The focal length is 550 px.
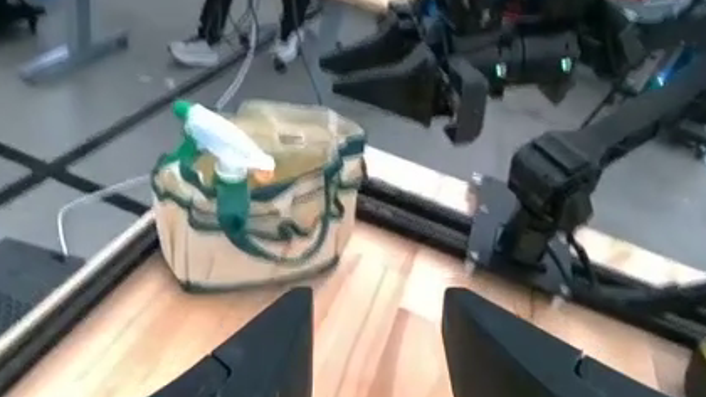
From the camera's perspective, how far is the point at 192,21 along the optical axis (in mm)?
3496

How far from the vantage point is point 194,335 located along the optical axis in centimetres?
47.2

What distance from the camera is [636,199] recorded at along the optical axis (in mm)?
2923

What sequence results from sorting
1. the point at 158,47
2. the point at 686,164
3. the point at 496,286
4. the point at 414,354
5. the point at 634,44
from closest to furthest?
the point at 634,44, the point at 414,354, the point at 496,286, the point at 158,47, the point at 686,164

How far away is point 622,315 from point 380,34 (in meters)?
0.429

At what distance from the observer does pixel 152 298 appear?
49.4cm

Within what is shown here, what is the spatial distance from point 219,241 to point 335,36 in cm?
212.0

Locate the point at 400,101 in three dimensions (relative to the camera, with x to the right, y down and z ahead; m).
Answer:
(0.037, -0.075, 0.429)

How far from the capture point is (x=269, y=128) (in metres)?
0.559

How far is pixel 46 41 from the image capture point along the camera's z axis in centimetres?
278.7

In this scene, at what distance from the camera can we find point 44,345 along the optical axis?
1.362ft

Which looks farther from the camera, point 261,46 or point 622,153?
point 261,46

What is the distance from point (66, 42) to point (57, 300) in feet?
9.161

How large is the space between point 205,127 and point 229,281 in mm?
148

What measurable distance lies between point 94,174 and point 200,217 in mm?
1765

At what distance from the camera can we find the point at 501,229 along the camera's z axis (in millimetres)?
680

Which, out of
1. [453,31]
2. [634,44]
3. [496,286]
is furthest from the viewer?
[496,286]

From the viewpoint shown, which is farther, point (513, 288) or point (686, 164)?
point (686, 164)

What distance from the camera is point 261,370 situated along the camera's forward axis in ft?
0.228

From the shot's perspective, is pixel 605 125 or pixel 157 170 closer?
pixel 157 170

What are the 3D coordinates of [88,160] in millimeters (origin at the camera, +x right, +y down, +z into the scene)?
(-1013, -144, 2044)

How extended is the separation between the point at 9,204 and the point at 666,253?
2.719 m

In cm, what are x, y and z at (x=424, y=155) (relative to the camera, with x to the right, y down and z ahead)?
(35.8, -21.3, 278.2)
